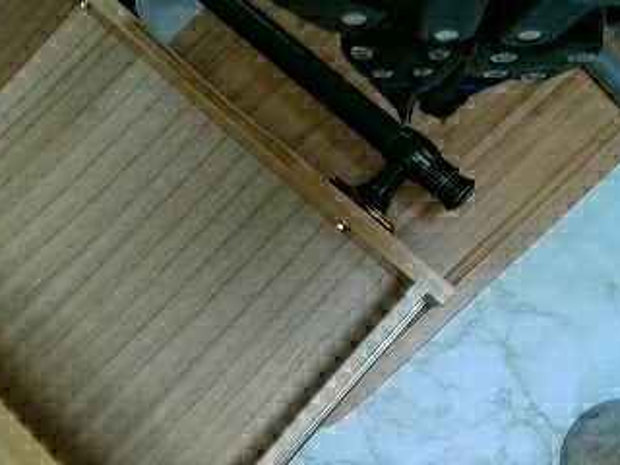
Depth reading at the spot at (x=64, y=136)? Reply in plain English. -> Relative to the camera, the spot at (x=64, y=136) sits at a depth of 442 mm.
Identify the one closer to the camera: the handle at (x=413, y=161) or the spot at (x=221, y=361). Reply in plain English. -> Between the handle at (x=413, y=161) and the spot at (x=221, y=361), the lens is nearest to the handle at (x=413, y=161).
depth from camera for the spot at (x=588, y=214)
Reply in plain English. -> In this image, the depth of the spot at (x=588, y=214) is roughly 422 mm.
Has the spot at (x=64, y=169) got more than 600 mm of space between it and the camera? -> Nope
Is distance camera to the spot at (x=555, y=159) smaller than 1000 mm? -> Yep
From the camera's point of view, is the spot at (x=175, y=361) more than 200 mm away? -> Yep
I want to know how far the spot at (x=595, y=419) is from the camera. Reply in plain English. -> The photo places the spot at (x=595, y=419) at a depth of 394 mm.
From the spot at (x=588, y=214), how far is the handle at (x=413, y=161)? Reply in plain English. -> In the real scene, the spot at (x=588, y=214) and the handle at (x=413, y=161) are separated by 149 mm, point to point.
